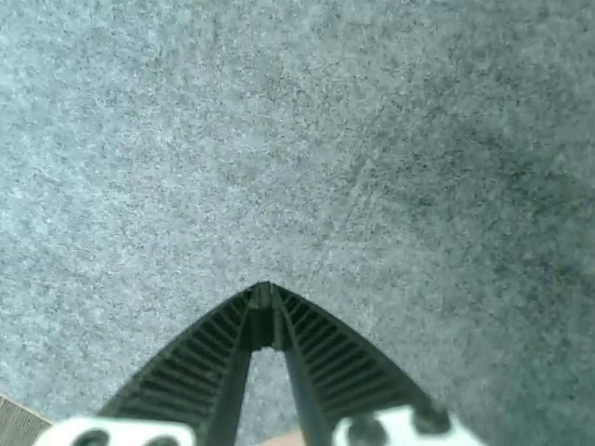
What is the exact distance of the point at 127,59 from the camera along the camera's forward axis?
0.24 m

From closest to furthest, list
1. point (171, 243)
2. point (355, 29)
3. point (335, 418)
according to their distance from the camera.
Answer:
1. point (335, 418)
2. point (355, 29)
3. point (171, 243)

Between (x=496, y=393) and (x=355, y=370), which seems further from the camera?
(x=496, y=393)

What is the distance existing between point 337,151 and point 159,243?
0.393 feet

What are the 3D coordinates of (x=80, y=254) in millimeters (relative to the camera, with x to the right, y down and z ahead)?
(-132, 19, 258)

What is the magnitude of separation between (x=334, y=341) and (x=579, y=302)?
0.21 m

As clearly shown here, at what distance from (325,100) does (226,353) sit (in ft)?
0.57

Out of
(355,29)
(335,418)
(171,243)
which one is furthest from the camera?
(171,243)

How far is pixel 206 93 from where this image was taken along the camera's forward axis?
240 mm

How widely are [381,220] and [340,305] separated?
0.185 feet

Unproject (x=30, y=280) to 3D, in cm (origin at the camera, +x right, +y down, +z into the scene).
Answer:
(-16.6, 3.5, 26.3)

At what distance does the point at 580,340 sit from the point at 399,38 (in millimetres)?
206

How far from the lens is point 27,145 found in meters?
0.25

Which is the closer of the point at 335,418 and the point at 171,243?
the point at 335,418

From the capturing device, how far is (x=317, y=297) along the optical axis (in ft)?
0.83

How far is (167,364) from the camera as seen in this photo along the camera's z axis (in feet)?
0.31

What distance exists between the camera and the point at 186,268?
0.26 meters

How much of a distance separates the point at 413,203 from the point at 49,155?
0.22 metres

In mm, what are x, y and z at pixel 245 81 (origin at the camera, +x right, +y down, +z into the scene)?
(-28, -81, 238)

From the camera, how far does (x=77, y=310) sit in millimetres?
264

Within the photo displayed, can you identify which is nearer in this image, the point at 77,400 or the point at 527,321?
the point at 527,321

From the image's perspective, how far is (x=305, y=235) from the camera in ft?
0.81

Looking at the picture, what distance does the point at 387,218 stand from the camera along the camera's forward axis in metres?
0.24
